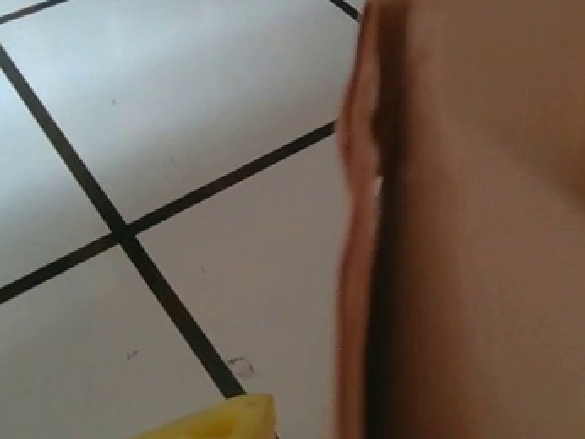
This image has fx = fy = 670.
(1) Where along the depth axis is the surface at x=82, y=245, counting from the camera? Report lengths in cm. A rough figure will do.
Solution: 15
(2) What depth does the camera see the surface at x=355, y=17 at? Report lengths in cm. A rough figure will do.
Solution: 21
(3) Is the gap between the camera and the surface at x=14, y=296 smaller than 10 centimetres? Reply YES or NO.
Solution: NO
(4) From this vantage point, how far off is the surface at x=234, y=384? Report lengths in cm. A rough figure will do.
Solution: 13
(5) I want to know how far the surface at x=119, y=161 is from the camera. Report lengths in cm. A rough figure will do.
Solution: 17
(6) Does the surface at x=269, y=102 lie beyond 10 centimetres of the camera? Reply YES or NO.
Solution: YES
